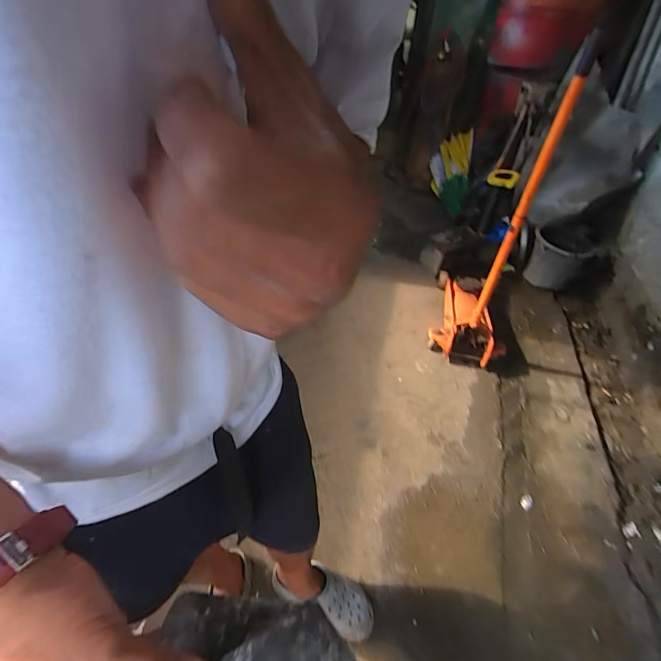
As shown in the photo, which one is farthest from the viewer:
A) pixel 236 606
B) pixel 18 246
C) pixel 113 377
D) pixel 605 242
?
pixel 605 242

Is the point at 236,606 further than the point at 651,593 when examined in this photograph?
No

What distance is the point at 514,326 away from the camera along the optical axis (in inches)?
77.21

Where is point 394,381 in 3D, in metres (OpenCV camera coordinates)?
(0.271, 0.216, 1.637)

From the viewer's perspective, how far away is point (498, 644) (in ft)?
3.313

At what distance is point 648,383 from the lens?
1.519 m

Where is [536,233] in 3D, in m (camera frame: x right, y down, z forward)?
(1.073, -0.507, 2.005)

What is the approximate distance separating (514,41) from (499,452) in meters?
2.253

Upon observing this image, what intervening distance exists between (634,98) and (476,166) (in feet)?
2.759

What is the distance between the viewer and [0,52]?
74 millimetres

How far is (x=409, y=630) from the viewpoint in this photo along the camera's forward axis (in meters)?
1.006

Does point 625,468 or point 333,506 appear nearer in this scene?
point 333,506

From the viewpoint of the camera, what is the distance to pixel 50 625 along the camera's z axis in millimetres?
211

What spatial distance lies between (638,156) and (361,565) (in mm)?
2116

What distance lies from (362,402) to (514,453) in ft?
1.912

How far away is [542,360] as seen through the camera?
6.016 ft

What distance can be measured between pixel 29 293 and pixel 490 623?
133.1 cm

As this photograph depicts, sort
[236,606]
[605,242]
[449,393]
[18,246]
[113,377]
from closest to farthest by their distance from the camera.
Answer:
1. [18,246]
2. [113,377]
3. [236,606]
4. [449,393]
5. [605,242]

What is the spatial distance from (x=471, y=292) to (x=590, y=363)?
61.6 cm

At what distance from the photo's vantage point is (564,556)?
116.4cm

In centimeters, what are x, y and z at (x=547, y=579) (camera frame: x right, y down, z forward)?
(63.3, 72.5, 112.2)

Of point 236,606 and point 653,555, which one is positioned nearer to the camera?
point 236,606

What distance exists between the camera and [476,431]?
4.897ft
